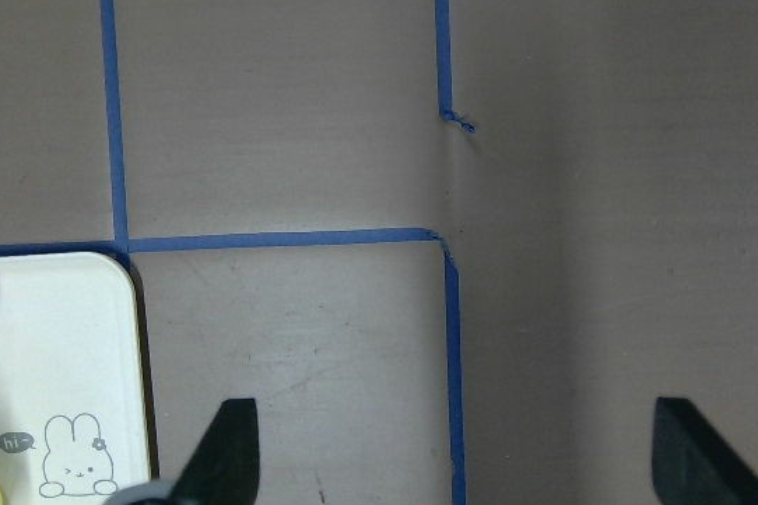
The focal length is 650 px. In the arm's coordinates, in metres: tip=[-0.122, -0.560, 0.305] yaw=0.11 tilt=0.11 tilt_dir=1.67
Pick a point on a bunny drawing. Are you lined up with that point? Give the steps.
Bunny drawing: at (77, 466)
Spot straight below the gripper: (433, 255)
Gap right in the picture ≈ -0.269 m
Gap up in the picture ≈ -0.152 m
Picture right, in the arm's axes = (cos(yaw), sin(yaw)) = (cos(0.11), sin(0.11)) = (0.994, 0.110)
Picture up, in the arm's axes = (-sin(yaw), cos(yaw)) = (-0.110, 0.994)
Move = gap right × picture right + gap up × picture up = -0.269 × (0.994, 0.110) + (-0.152) × (-0.110, 0.994) = (-0.251, -0.181) m
Goal = tip + move = (-0.122, -0.560) + (-0.251, -0.181) = (-0.373, -0.741) m
Length of the move = √((-0.251)² + (-0.181)²) = 0.309 m
Lined up (within 0.02 m)? 0.309 ≥ 0.02, so no
